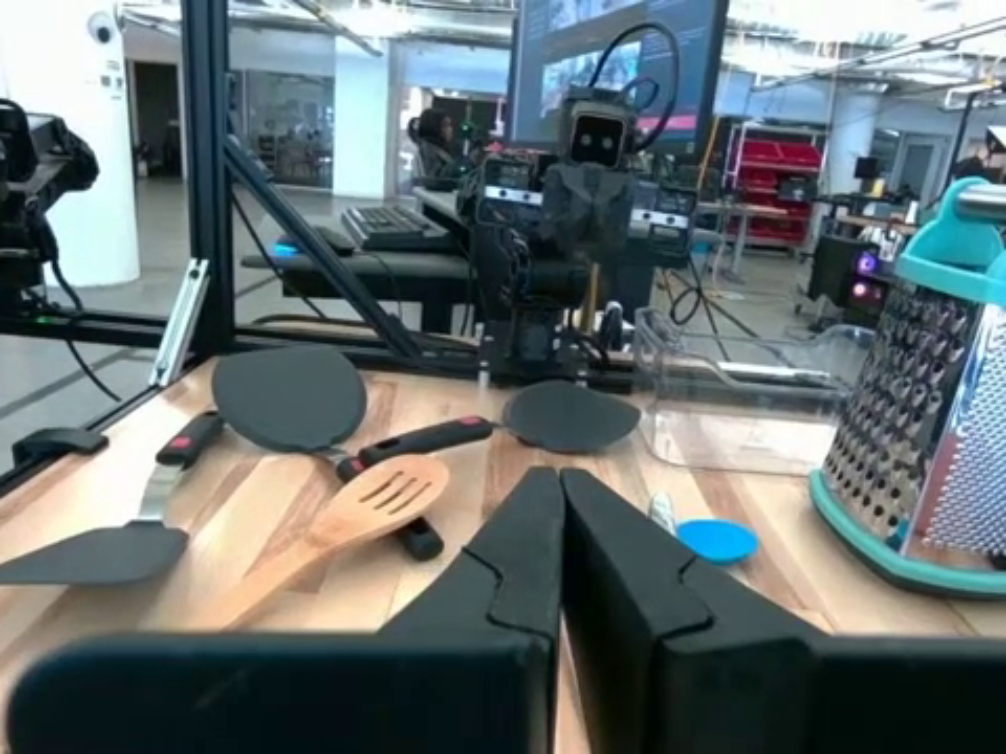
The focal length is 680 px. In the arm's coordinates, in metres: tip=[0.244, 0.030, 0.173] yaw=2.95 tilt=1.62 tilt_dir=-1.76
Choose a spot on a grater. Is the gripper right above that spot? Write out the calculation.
Grater: at (935, 480)
Spot straight below the gripper: below the picture
Offset right in the picture ~ 0.273 m
Offset up in the picture ~ 0.285 m
Picture right, in the arm's axes = (cos(yaw), sin(yaw)) = (cos(2.95), sin(2.95)) = (-0.982, 0.190)
Picture up, in the arm's axes = (-sin(yaw), cos(yaw)) = (-0.190, -0.982)
Move = offset right * picture right + offset up * picture up = 0.273 * (-0.982, 0.190) + 0.285 * (-0.190, -0.982) = (-0.322, -0.228) m
Target = tip + move = (0.244, 0.030) + (-0.322, -0.228) = (-0.078, -0.198) m
Distance to move = sqrt((-0.322)**2 + (-0.228)**2) = 0.395 m
Lined up (within 0.02 m)? 0.395 >= 0.02, so no
